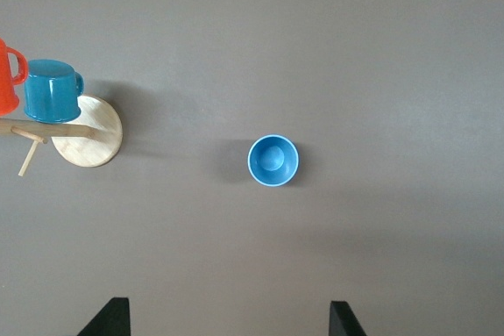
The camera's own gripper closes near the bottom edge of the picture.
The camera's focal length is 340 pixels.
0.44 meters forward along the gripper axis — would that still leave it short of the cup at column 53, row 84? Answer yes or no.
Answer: No.
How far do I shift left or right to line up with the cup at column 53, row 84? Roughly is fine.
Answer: Left 26 centimeters.
